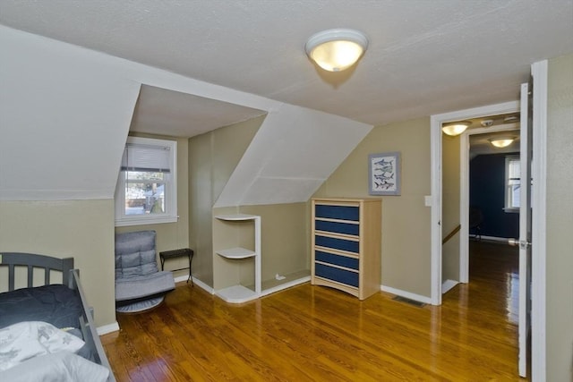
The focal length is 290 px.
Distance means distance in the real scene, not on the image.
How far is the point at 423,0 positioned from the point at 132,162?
11.6 ft

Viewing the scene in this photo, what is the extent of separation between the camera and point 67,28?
57.6 inches

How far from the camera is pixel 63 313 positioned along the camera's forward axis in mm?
1770

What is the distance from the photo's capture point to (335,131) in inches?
138

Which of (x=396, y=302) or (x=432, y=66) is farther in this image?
(x=396, y=302)

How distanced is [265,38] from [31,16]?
110 cm

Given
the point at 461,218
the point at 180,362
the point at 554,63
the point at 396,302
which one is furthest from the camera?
the point at 461,218

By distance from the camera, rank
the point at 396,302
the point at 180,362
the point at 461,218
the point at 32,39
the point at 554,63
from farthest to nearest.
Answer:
1. the point at 461,218
2. the point at 396,302
3. the point at 180,362
4. the point at 554,63
5. the point at 32,39

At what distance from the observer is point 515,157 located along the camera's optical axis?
659 cm

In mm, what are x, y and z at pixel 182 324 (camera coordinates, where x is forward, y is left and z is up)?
(2820, 1010, -1292)

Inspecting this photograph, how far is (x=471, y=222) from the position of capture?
6.68 m

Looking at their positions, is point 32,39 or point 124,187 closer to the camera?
point 32,39

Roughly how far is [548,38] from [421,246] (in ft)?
7.61

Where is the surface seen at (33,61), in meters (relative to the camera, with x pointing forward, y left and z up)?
(1.62, 1.41, 0.72)

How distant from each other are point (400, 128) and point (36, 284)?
3901 mm

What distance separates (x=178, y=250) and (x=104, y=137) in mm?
2185

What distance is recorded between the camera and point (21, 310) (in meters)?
1.79

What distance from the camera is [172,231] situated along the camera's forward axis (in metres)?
4.00

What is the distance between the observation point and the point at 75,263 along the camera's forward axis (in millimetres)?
2518

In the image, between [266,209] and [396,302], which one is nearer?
[396,302]

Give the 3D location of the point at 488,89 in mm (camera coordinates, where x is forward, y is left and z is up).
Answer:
(2408, -1669, 836)

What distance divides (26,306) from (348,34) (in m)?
2.52

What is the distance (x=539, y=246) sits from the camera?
1.88 meters
